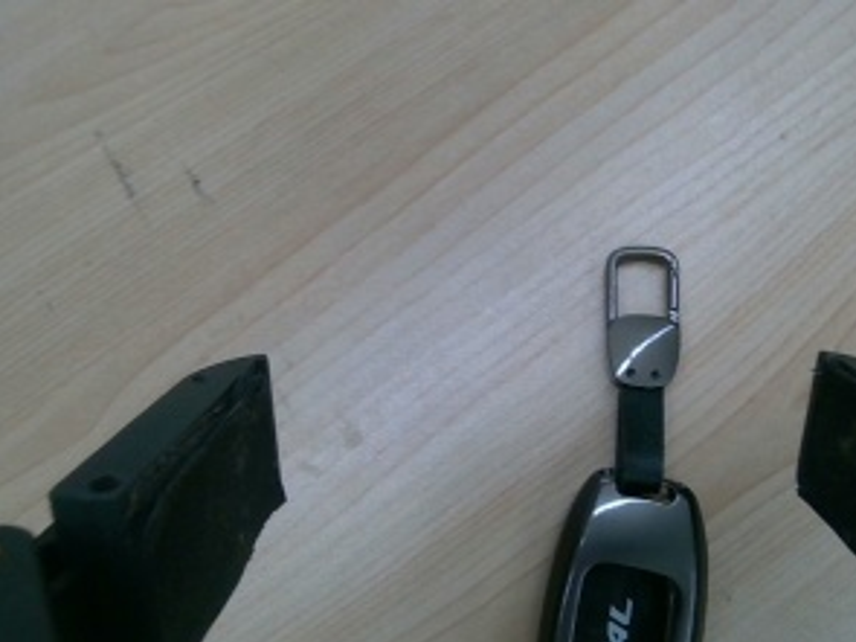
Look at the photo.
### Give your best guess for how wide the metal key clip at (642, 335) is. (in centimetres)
2.0 cm

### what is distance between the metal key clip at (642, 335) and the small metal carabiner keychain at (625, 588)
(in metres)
0.069 m

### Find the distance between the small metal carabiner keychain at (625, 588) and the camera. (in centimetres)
16.1 cm

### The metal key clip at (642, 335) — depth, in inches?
7.1 in

